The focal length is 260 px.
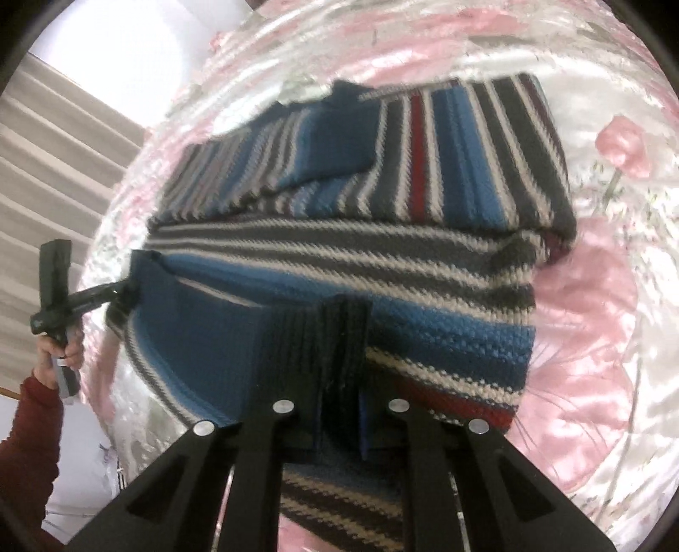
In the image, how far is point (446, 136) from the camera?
0.16m

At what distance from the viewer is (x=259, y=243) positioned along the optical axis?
0.745ft

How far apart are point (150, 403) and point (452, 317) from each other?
1.091ft

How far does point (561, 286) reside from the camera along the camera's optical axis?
0.10 meters

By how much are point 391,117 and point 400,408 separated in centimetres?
23.5

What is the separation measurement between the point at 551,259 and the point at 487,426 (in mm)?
100

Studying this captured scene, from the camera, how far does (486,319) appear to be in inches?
4.50

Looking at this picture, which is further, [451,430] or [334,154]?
[334,154]

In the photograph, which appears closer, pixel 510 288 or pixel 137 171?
pixel 510 288

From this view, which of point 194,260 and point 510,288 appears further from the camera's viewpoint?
point 194,260

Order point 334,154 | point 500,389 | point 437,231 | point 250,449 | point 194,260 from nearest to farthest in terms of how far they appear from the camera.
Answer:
point 250,449 → point 500,389 → point 437,231 → point 334,154 → point 194,260

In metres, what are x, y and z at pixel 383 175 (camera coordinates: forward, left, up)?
(0.183, -0.033, 0.086)

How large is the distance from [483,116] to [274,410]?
0.23m

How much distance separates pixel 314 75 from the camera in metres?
0.30

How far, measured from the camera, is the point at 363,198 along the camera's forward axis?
18.3 centimetres

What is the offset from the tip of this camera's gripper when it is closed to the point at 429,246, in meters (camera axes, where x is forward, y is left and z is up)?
(0.017, -0.052, 0.062)

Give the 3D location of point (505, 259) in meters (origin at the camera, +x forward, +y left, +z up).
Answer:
(0.116, -0.087, 0.016)

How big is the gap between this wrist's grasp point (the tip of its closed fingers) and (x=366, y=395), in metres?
0.05

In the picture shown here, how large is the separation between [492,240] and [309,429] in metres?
0.13

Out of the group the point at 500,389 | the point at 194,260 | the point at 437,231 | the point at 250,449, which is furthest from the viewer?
the point at 194,260

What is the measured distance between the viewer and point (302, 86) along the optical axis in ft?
1.01

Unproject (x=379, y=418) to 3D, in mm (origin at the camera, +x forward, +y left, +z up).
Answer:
(74, -13, -40)

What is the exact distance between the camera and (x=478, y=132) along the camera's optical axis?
148 mm

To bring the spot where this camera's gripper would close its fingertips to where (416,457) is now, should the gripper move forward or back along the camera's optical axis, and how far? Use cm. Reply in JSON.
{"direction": "back", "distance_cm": 7.5}

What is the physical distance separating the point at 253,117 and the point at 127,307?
34.9 cm

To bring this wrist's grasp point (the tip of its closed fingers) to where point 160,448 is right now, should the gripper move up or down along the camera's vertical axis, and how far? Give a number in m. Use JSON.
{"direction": "down", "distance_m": 0.154}

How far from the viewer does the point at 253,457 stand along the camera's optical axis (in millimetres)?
54
